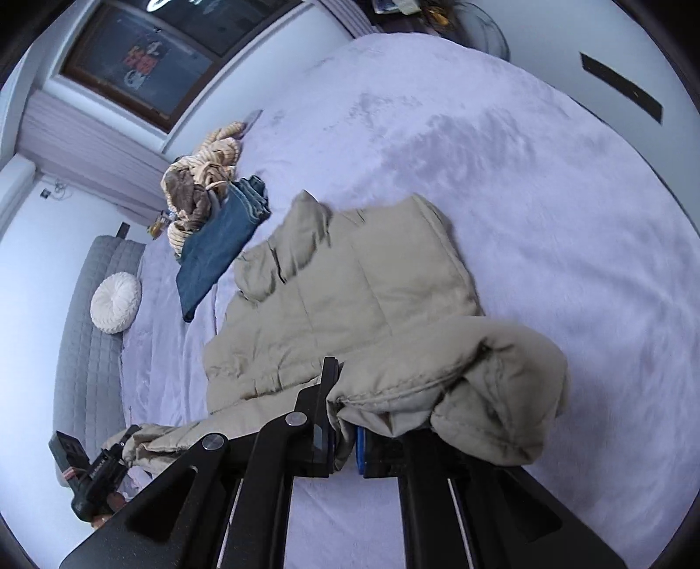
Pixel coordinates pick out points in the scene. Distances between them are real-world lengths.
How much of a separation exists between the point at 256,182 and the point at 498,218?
66.1 cm

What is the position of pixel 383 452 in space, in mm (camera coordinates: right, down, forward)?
(12, 45, 69)

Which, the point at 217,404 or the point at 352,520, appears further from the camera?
the point at 217,404

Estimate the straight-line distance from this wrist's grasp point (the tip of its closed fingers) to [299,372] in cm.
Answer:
24.7

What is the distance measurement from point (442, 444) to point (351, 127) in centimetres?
66.7

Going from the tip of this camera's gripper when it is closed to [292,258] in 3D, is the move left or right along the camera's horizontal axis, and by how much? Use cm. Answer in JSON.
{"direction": "left", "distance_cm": 8.3}

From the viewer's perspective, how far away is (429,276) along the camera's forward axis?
11.54 inches

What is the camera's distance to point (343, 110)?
606mm

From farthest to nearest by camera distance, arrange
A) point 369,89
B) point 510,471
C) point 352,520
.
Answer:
1. point 369,89
2. point 352,520
3. point 510,471

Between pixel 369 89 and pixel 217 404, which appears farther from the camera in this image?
pixel 369 89

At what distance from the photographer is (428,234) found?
0.306m

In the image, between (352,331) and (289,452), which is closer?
(289,452)

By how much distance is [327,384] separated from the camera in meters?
0.098

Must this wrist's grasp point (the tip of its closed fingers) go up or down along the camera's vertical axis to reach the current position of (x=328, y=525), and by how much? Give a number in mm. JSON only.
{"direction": "down", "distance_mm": 279}

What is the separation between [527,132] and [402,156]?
0.717 ft

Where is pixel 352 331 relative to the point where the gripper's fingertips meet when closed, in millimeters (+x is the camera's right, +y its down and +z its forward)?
(10, 4, 188)

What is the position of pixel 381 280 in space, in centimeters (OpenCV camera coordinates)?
(4.6, -2.0, 32.3)

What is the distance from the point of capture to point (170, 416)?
0.636 metres

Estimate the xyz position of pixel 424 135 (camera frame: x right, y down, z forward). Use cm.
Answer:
(14.1, -28.1, 39.1)

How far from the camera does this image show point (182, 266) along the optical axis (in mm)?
779

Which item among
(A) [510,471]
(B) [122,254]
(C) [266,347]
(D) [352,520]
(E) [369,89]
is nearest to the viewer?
(A) [510,471]

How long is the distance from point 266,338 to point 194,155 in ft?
3.135

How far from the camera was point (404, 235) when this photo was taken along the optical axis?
32.6cm

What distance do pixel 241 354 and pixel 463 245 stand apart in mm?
403

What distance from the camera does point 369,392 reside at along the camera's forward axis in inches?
3.06

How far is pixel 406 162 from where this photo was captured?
399 millimetres

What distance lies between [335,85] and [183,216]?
69.4cm
